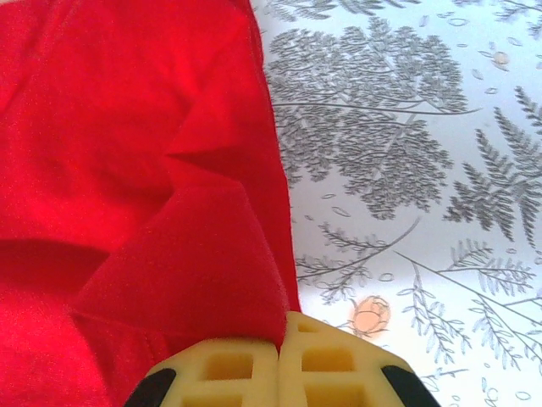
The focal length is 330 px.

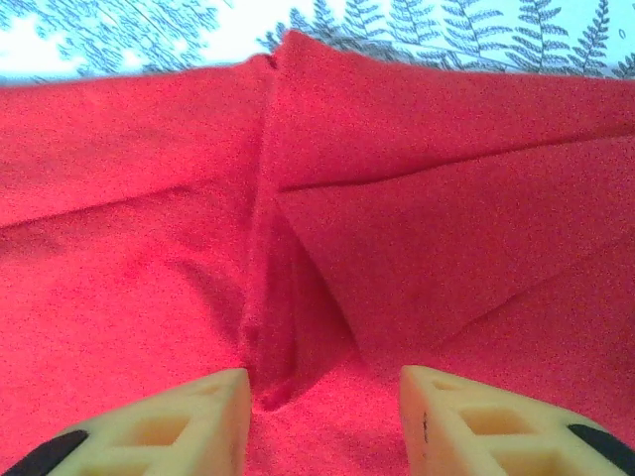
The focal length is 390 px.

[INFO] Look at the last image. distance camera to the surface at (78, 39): 152 millimetres
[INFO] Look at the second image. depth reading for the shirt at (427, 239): 132 millimetres
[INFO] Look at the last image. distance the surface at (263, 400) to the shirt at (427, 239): 76 millimetres
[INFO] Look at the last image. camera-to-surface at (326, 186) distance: 130 millimetres
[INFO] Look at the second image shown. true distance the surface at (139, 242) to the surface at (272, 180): 50 millimetres
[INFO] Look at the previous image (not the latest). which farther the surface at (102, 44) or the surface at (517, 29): the surface at (517, 29)
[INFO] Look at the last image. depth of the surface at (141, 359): 131 millimetres
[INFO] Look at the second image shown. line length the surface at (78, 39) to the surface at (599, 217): 209 millimetres
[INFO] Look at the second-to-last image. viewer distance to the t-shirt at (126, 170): 142 millimetres
